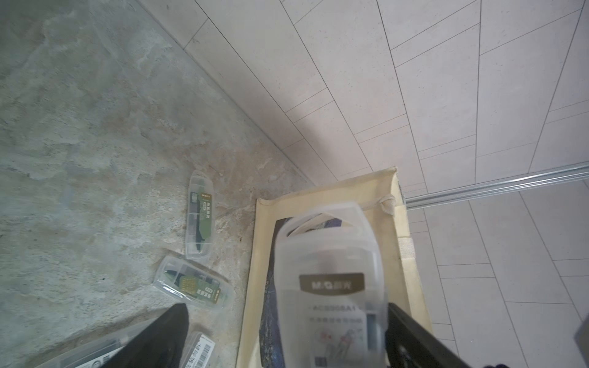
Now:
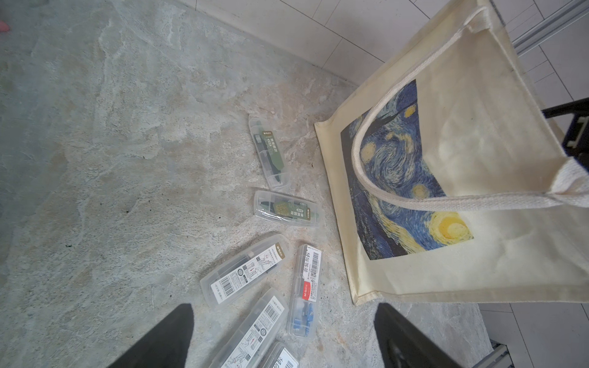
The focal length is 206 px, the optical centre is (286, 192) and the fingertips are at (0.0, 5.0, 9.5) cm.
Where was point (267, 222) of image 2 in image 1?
[165, 296]
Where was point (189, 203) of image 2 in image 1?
[66, 251]
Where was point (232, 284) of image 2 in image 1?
out of view
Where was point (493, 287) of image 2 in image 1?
out of view
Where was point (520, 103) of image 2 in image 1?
[400, 288]
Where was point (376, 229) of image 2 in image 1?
[275, 336]
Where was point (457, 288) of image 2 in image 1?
out of view
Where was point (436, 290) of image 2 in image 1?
out of view
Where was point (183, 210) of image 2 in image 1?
[52, 259]
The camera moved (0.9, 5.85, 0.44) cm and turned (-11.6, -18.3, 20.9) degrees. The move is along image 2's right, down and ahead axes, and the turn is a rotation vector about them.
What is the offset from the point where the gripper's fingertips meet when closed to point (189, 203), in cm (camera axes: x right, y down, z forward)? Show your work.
In image 1: (66, 251)
Lens distortion: small
Without the rotation = (66, 251) rotated by (11.6, 18.3, -20.9) degrees = (198, 246)
Shift in y = 246 - 203 = 43 px
Pixels from centre = 246 - 192 = 54 px
Depth = (focal length * move down - pixels from centre * move ahead) / shift = (206 * 5.85 - 54 * 0.44) / 43 = (1205.1 - 23.76) / 43 = 1181.34 / 43 = 27.5 cm
Right of the camera: about -12.9 cm
Down from the camera: about 1.3 cm
From the fingertips = (right, down, depth) - fingertips = (-12.9, 1.3, 27.5) - (0.0, 5.0, 9.5) = (-12.9, -3.7, 18.0) cm
Is that point where the fingertips would close? no
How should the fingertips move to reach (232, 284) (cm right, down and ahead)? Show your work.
In image 1: out of view, so can't triangulate
Estimated depth: about 26.4 cm
Right of the camera: about -6.9 cm
Down from the camera: about 10.9 cm
From the fingertips = (right, down, depth) - fingertips = (-6.9, 10.9, 26.4) - (0.0, 5.0, 9.5) = (-6.9, 5.9, 16.9) cm
Is that point where the fingertips would close? no
